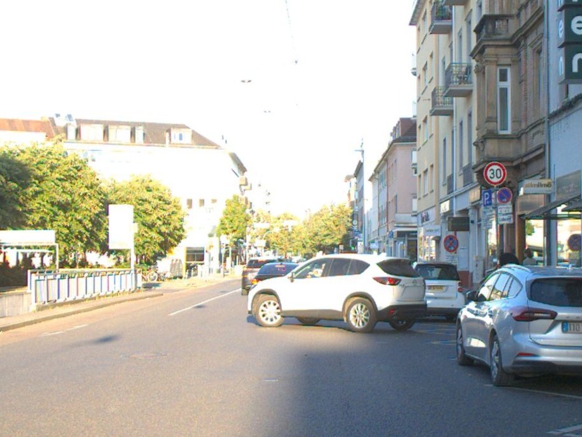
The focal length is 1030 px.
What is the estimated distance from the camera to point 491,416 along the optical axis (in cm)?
991

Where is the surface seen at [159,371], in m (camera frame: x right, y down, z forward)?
(-1.78, 1.97, 13.98)

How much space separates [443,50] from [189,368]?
1720 inches

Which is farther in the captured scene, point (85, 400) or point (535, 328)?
point (535, 328)

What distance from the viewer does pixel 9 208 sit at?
54644 mm

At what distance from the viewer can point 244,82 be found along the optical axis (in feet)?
132

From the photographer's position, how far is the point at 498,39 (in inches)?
1332

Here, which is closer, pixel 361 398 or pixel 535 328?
pixel 361 398

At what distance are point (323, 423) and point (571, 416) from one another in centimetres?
251

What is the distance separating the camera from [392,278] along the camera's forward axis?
2226cm

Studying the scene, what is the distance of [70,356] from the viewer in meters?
16.6

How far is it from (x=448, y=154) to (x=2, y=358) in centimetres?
3875

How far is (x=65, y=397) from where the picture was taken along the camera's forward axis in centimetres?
1134

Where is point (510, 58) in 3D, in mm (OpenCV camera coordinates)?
(7253, -5044, 33947)

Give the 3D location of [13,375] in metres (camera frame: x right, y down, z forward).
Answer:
(-3.68, 2.00, 13.80)

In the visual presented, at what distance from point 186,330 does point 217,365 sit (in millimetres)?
7290

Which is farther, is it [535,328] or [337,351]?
[337,351]

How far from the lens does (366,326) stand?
22552 millimetres

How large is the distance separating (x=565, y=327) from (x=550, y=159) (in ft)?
59.1

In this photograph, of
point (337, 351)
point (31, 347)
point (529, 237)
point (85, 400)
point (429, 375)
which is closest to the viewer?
point (85, 400)

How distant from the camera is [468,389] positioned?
39.8 ft

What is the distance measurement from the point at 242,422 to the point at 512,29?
2682 centimetres

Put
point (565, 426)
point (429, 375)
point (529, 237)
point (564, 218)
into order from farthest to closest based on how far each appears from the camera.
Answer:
point (529, 237), point (564, 218), point (429, 375), point (565, 426)
